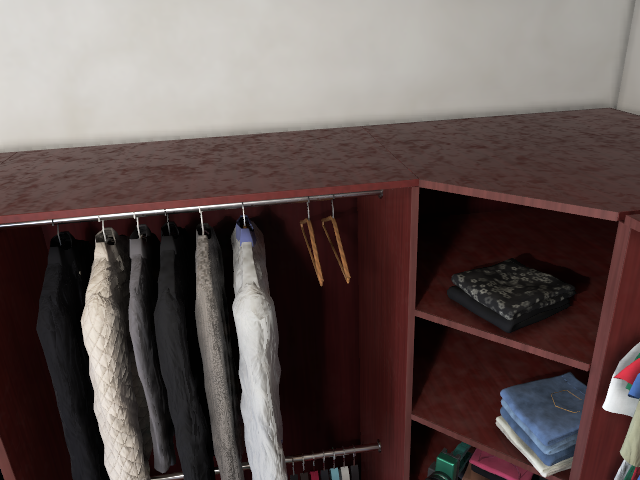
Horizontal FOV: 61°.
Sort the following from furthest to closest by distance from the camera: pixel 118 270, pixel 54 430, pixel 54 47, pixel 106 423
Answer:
pixel 54 430 > pixel 54 47 > pixel 118 270 > pixel 106 423

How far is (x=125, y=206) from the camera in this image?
1.173 m

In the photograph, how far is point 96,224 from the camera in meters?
1.783

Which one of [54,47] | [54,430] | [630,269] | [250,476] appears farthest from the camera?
[250,476]

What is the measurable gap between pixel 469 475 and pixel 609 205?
87.2cm

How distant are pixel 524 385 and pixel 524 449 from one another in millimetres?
159

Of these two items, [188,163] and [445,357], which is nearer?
[188,163]

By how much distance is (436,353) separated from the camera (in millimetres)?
1777

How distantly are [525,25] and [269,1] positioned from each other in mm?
831

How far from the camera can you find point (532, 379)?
1639 mm

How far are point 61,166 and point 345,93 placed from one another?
879mm

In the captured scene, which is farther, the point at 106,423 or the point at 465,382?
the point at 465,382

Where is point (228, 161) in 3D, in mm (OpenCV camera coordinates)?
(-244, -210, 1460)

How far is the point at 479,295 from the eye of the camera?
132.5 centimetres

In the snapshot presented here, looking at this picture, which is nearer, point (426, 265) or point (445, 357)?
point (426, 265)

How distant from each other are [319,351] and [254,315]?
2.827 ft

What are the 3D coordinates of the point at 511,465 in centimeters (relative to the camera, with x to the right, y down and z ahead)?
(51.9, 61.1, 148.2)

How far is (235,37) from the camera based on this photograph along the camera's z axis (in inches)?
65.05

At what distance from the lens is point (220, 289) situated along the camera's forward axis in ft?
5.130

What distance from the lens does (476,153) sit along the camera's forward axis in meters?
1.434

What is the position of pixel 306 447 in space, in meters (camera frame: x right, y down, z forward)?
(-0.057, 0.872, 2.297)

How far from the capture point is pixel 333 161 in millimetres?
1419

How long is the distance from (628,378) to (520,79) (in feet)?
3.681
